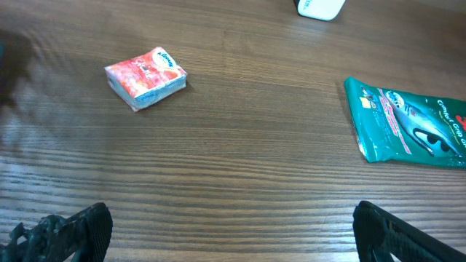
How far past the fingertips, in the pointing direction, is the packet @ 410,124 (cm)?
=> 24.9 cm or so.
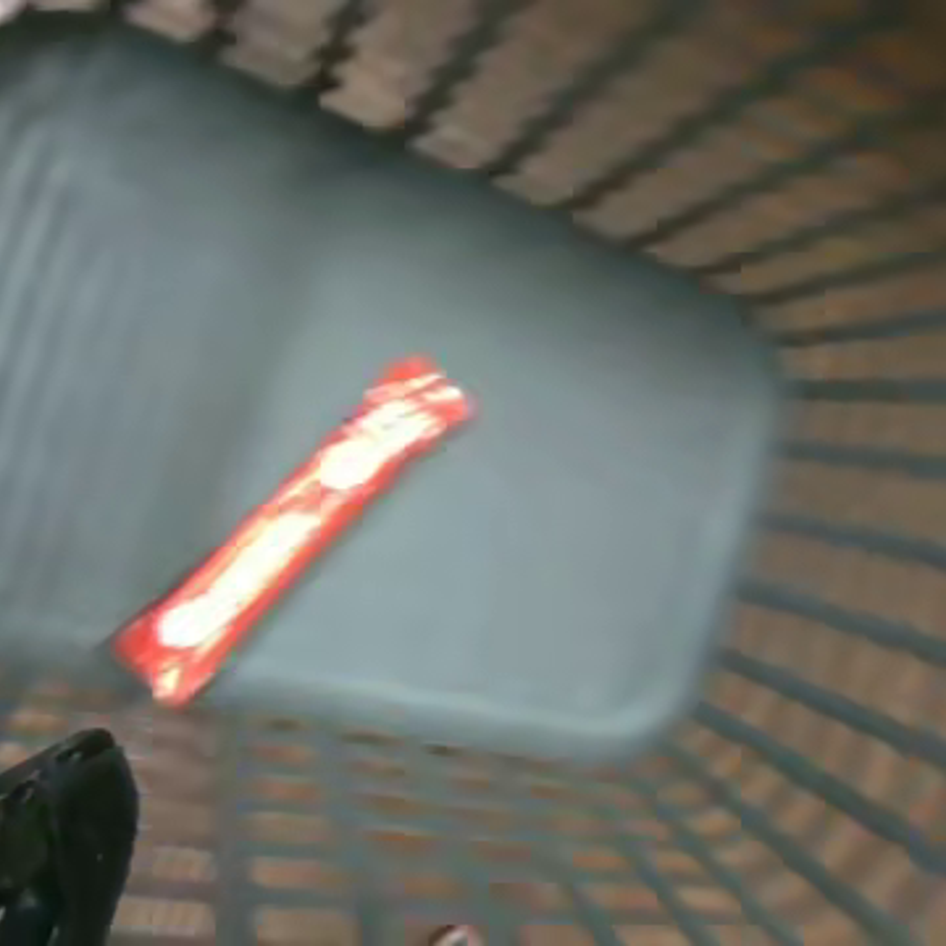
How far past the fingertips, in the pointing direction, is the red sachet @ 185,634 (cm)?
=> 19.0 cm or so.
